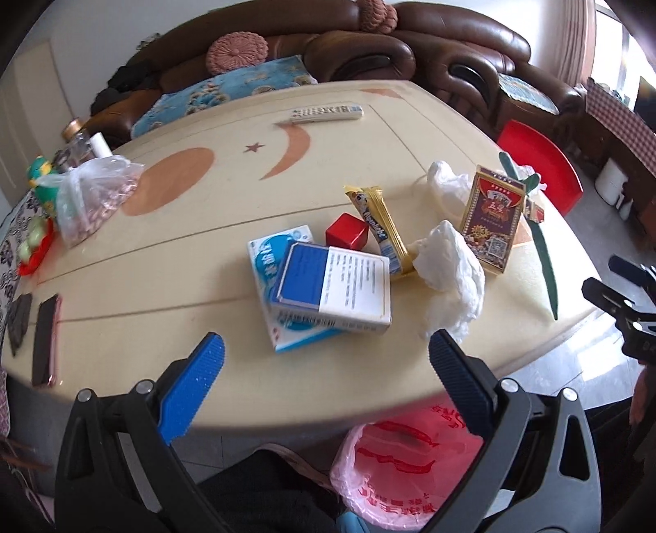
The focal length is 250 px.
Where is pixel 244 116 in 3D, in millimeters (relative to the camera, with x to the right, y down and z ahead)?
(-199, -350, 500)

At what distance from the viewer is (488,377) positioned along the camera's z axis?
7.2cm

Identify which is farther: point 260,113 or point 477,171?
point 260,113

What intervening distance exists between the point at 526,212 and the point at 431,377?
0.193 meters

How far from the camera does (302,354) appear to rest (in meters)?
0.196

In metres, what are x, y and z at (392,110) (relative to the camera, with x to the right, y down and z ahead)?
(0.137, -0.329, 0.457)

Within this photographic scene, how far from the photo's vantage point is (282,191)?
1.032 ft

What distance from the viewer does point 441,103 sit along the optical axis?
1.644ft

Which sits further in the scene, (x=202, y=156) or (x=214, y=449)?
(x=214, y=449)

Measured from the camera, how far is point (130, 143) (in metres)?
0.575

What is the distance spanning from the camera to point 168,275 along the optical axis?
251 mm

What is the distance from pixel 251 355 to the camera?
19.8cm

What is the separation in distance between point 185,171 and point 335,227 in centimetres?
33.3

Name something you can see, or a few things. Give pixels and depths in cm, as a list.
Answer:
- gold snack wrapper (381, 226): 22.0 cm
- table (172, 283): 24.5 cm

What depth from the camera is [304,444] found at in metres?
0.515

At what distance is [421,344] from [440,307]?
0.037 metres

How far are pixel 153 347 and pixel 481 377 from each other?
271 millimetres

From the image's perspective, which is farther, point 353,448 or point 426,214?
point 353,448
